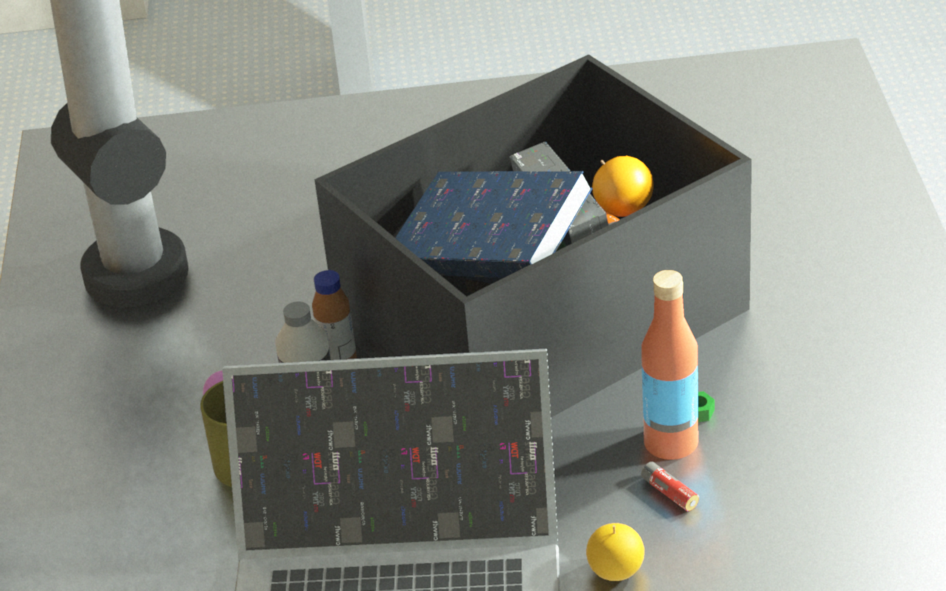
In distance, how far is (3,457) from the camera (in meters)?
2.368

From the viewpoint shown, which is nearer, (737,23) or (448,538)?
(448,538)

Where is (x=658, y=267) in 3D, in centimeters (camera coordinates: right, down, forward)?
(21.0, -3.2, 233.5)

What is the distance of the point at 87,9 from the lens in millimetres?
2338

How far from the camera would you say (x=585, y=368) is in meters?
2.346

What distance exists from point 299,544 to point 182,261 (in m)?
0.533

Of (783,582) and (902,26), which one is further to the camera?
(902,26)

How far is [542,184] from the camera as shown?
2342 millimetres

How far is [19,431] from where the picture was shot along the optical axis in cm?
240.1

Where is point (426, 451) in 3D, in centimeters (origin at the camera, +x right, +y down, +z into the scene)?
(-4.9, 16.3, 216.7)

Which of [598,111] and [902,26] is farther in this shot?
[902,26]

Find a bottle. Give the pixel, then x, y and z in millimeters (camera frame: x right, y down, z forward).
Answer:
(669, 374), at (211, 85, 2207)

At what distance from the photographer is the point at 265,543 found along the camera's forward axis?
2.191m

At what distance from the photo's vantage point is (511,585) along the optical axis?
213.6cm

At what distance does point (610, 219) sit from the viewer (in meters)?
2.382

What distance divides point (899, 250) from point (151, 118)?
1.058 meters

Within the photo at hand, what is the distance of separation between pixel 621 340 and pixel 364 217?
1.071ft

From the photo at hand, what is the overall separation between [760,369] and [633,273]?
20.4 centimetres
